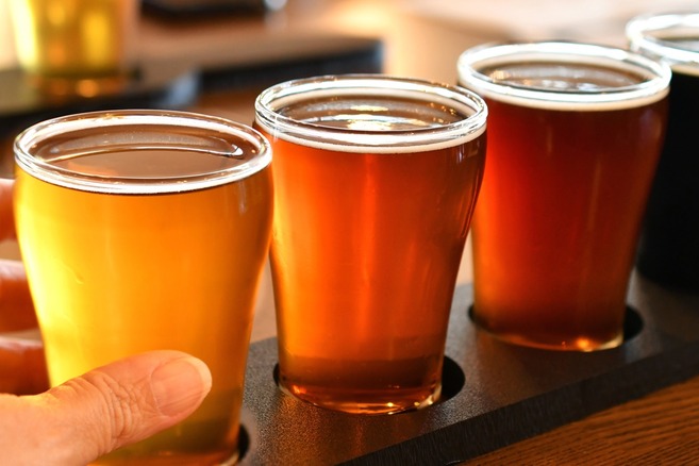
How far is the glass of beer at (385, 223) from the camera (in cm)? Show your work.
Edges: (370, 76), (370, 413)
True span ≈ 9.7 cm
Span in pixels = 413 - 76 = 337 px
Focal length ≈ 1920 px
Depth = focal length * true span / span in pixels = 1920 * 9.7 / 337 = 55.3 cm
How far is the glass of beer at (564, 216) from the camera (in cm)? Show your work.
Edges: (564, 43), (564, 350)
True span ≈ 9.6 cm
Span in pixels = 350 - 43 = 307 px
Depth = focal length * true span / span in pixels = 1920 * 9.6 / 307 = 60.0 cm
